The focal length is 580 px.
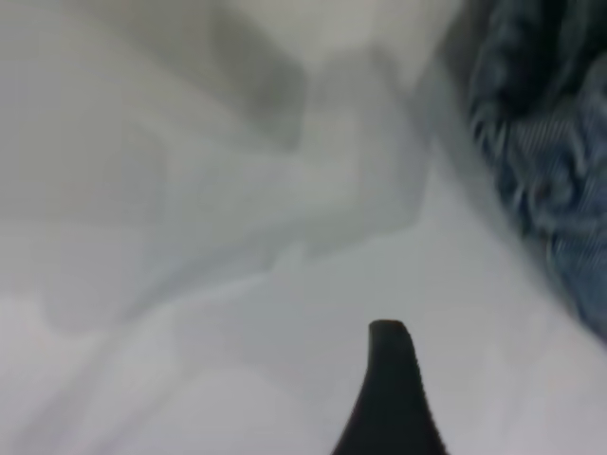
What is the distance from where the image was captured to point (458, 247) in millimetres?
201

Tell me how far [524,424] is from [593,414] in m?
0.059

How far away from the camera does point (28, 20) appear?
0.355 feet

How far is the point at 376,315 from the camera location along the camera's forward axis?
0.198 m

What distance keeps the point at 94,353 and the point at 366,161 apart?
8.9 centimetres

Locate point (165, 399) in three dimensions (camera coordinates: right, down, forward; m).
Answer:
(-0.042, 0.048, 0.170)

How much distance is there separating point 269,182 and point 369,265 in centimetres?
5.0

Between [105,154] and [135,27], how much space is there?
0.027m

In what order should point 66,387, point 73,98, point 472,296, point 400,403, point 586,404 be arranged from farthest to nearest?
point 586,404 → point 472,296 → point 66,387 → point 73,98 → point 400,403

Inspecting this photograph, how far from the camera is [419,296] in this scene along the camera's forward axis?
204mm

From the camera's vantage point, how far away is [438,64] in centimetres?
16.0

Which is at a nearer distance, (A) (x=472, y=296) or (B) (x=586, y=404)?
(A) (x=472, y=296)

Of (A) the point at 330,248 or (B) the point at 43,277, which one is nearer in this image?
(B) the point at 43,277

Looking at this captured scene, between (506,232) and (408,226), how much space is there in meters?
0.048

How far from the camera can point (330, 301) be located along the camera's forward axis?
0.184 metres

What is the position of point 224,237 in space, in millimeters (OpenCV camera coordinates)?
(-22, 1, 152)

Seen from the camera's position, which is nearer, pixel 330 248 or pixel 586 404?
pixel 330 248

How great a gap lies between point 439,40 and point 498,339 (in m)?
0.135

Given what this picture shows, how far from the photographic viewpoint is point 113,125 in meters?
0.125

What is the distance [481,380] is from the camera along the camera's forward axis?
25.0 cm

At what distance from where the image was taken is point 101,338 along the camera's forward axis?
150 mm

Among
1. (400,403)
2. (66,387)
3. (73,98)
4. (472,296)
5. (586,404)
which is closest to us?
(400,403)

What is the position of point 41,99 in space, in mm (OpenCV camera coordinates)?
(-53, -27, 116)
